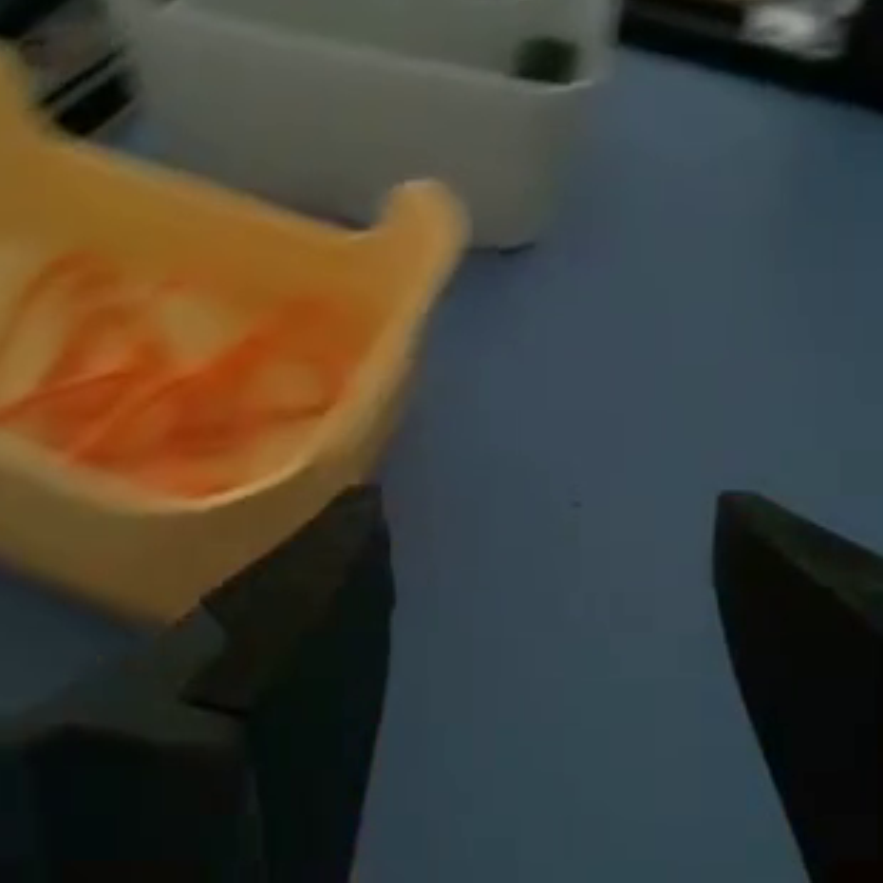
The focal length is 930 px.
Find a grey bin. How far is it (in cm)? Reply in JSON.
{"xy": [343, 75], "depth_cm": 34.4}
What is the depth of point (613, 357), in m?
0.359
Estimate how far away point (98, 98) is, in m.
0.422
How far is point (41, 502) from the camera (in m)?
0.213
